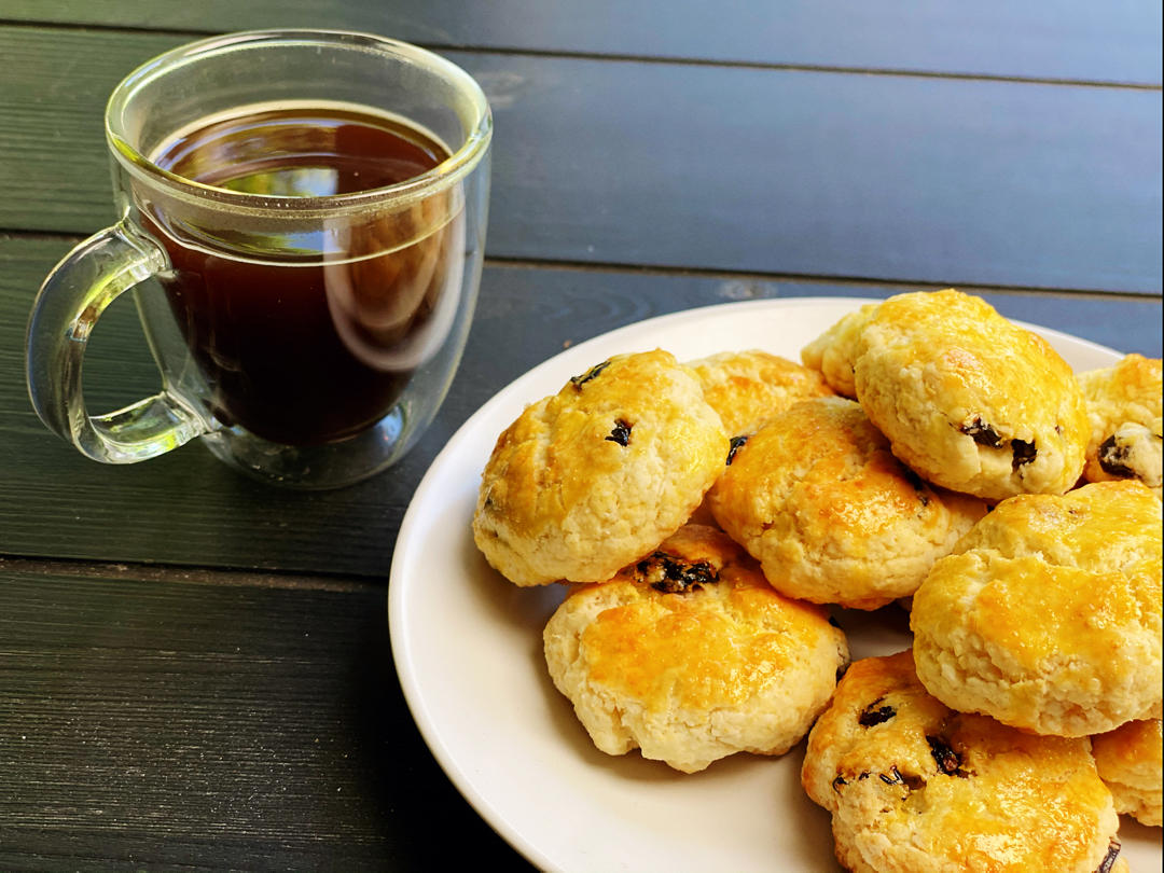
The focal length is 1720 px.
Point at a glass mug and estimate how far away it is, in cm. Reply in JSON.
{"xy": [280, 253], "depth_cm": 37.1}
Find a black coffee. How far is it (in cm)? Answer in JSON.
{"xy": [309, 304], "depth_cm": 38.1}
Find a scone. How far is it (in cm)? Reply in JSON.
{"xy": [693, 655], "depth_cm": 34.2}
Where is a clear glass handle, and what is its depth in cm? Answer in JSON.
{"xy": [69, 345], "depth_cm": 37.0}
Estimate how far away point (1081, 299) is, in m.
0.51
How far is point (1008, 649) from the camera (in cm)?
31.0
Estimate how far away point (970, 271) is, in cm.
51.8
